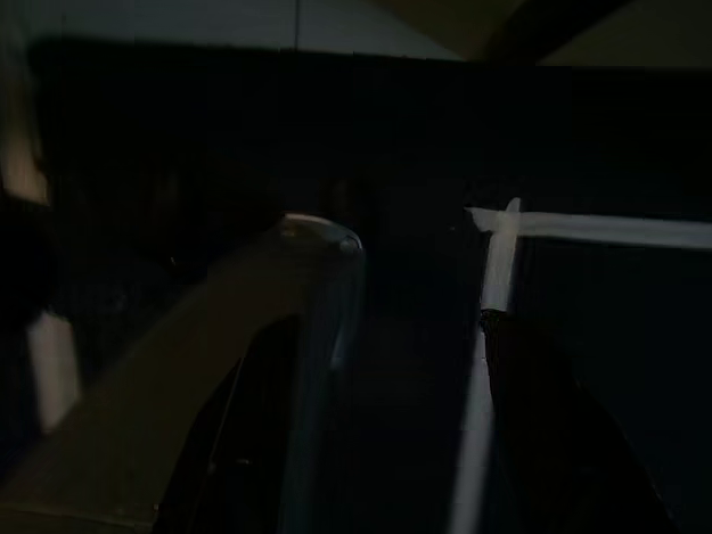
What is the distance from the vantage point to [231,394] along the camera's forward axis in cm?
8.0

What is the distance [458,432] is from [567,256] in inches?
11.09

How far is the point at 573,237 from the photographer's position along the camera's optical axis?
59.0cm

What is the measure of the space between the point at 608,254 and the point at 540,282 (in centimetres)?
9.3

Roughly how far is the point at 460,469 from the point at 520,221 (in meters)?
0.360

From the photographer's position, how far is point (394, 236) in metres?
0.601

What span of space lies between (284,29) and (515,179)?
14.21 inches

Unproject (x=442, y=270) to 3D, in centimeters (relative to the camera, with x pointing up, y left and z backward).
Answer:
(-0.4, -11.3, -60.4)

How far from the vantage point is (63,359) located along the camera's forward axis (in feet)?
2.050

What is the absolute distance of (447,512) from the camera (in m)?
0.675

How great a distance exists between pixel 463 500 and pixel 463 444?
0.295 ft

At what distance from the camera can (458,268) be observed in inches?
23.71

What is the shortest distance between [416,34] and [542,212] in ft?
0.924

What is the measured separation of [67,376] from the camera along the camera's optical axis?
2.093ft

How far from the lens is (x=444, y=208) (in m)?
0.595

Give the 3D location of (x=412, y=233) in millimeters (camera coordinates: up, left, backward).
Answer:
(43, -74, -600)

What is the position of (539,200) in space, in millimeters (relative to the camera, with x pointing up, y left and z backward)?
(84, -234, -588)

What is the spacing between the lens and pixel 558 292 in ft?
1.960
